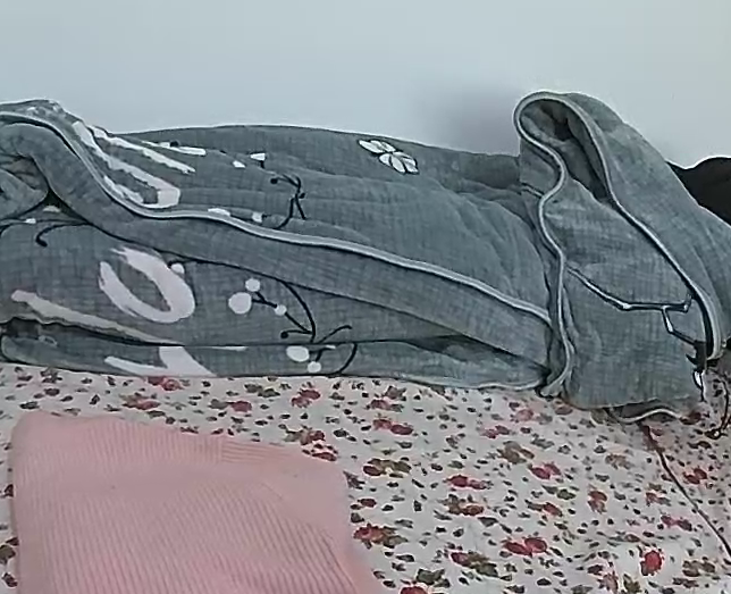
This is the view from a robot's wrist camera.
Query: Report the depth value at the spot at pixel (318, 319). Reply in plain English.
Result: The spot at pixel (318, 319) sits 72.0 cm from the camera.
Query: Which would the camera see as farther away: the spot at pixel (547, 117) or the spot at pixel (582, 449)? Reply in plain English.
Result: Of the pair the spot at pixel (547, 117) and the spot at pixel (582, 449), the one farther out is the spot at pixel (547, 117).
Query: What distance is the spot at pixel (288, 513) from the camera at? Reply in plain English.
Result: Looking through the camera, the spot at pixel (288, 513) is about 40.6 cm away.
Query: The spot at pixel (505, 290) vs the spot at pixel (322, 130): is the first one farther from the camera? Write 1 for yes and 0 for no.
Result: 0
